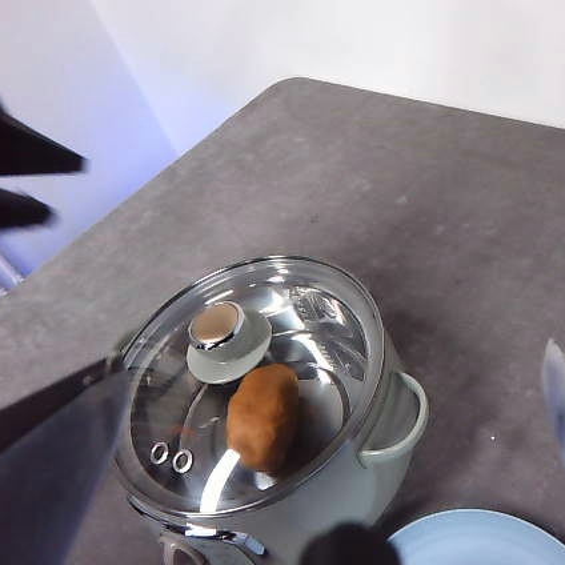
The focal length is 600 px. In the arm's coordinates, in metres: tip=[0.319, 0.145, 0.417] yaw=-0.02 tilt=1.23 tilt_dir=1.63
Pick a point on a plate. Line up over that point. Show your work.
Plate: pixel (459, 541)
Where the gripper would land: below the image
Offset right in the image ≈ 0.017 m
Offset up in the image ≈ 0.121 m
Image right, in the arm's axes = (cos(yaw), sin(yaw)) = (cos(-0.02), sin(-0.02)) = (1.000, -0.020)
Image up, in the arm's axes = (-sin(yaw), cos(yaw)) = (0.020, 1.000)
Move = offset right × image right + offset up × image up = 0.017 × (1.000, -0.020) + 0.121 × (0.020, 1.000) = (0.019, 0.121) m
New position = tip + move = (0.319, 0.145) + (0.019, 0.121) = (0.338, 0.266) m
Length of the move = √(0.019² + 0.121²) = 0.122 m
Lined up to begin with (within 0.02 m)? 0.122 ≥ 0.02, so no
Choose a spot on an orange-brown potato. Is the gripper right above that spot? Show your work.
Orange-brown potato: pixel (264, 403)
Where the gripper would land: below the image
Offset right in the image ≈ -0.124 m
Offset up in the image ≈ 0.207 m
Image right, in the arm's axes = (cos(yaw), sin(yaw)) = (cos(-0.02), sin(-0.02)) = (1.000, -0.020)
Image up, in the arm's axes = (-sin(yaw), cos(yaw)) = (0.020, 1.000)
Move = offset right × image right + offset up × image up = -0.124 × (1.000, -0.020) + 0.207 × (0.020, 1.000) = (-0.120, 0.209) m
New position = tip + move = (0.319, 0.145) + (-0.120, 0.209) = (0.199, 0.354) m
Length of the move = √((-0.120)² + 0.209²) = 0.241 m
Lined up (within 0.02 m)? 0.241 ≥ 0.02, so no
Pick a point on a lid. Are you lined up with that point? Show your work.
Lid: pixel (189, 356)
Where the gripper would land: below the image
Offset right in the image ≈ -0.168 m
Offset up in the image ≈ 0.217 m
Image right, in the arm's axes = (cos(yaw), sin(yaw)) = (cos(-0.02), sin(-0.02)) = (1.000, -0.020)
Image up, in the arm's axes = (-sin(yaw), cos(yaw)) = (0.020, 1.000)
Move = offset right × image right + offset up × image up = -0.168 × (1.000, -0.020) + 0.217 × (0.020, 1.000) = (-0.164, 0.220) m
New position = tip + move = (0.319, 0.145) + (-0.164, 0.220) = (0.155, 0.365) m
Length of the move = √((-0.164)² + 0.220²) = 0.274 m
Lined up (within 0.02 m)? 0.274 ≥ 0.02, so no
